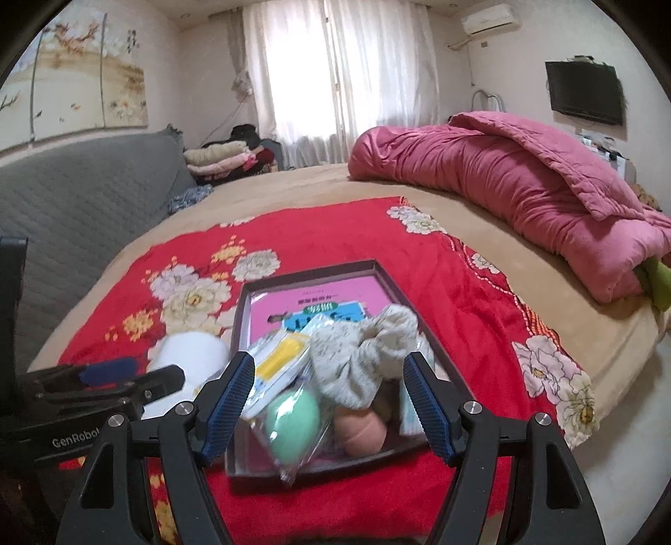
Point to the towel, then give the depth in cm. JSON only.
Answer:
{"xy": [189, 352], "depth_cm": 23.2}

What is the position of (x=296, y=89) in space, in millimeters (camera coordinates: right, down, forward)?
(-369, -2101, 2138)

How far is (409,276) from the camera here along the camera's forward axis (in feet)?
1.374

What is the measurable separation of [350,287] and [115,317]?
50.4 centimetres

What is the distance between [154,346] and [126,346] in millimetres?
76

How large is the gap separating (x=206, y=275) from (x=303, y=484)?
0.485m

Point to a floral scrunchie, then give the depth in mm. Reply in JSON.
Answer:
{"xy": [369, 348], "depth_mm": 187}

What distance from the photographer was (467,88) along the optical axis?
2260 millimetres

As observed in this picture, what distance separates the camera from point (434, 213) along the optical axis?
68.4 cm

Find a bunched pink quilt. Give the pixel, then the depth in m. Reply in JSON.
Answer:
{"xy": [503, 176], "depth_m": 0.525}

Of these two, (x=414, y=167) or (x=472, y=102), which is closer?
(x=414, y=167)

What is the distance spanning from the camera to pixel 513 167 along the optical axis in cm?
49.1

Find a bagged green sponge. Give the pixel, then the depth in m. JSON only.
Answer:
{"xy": [294, 424], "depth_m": 0.166}

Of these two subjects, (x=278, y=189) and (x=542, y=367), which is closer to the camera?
(x=542, y=367)

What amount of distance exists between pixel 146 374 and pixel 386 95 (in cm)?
321.5

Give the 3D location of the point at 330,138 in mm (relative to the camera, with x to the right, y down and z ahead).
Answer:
(-5, -1641, 2535)

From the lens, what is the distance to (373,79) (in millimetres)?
2184

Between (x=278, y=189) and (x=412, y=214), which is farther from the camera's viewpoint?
(x=278, y=189)

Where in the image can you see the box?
(310, 268)

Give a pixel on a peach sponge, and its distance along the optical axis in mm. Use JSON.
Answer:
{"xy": [361, 428], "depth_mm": 171}

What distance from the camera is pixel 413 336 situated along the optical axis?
16.7 centimetres

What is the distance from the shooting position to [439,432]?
7.0cm

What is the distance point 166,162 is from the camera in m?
1.303
